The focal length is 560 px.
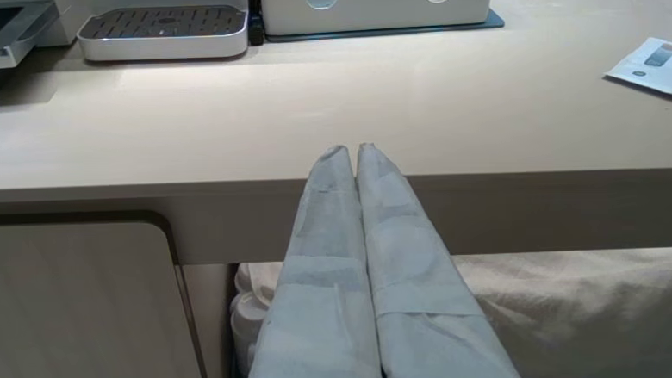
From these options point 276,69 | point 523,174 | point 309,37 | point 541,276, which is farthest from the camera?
point 541,276

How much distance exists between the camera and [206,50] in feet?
2.04

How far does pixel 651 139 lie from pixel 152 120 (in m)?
0.46

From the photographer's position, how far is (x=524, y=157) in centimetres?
48.9

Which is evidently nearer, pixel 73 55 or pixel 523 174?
pixel 523 174

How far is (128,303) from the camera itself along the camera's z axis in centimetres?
52.7

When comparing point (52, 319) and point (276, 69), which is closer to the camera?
point (52, 319)

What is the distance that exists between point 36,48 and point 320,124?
0.38 metres

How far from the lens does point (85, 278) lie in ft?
1.65

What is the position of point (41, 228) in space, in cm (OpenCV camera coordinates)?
(-25.0, 3.4, 46.1)

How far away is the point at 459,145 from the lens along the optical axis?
50.2 cm

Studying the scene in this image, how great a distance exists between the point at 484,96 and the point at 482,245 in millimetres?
151

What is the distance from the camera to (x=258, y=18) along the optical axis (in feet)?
2.25

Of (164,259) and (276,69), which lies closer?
(164,259)

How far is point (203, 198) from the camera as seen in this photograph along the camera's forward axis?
46.4 centimetres

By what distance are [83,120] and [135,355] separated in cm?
25.0

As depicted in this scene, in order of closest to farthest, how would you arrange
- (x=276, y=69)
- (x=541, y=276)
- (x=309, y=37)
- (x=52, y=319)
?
(x=52, y=319), (x=276, y=69), (x=309, y=37), (x=541, y=276)

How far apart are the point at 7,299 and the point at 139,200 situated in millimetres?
187

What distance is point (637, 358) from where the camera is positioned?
79.7 centimetres

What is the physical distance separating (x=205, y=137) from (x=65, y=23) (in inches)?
10.72

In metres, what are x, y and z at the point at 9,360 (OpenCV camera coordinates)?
(-0.351, 0.184, 0.579)

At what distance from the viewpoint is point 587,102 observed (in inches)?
22.26

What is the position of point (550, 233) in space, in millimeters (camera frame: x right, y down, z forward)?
(193, 41, 520)
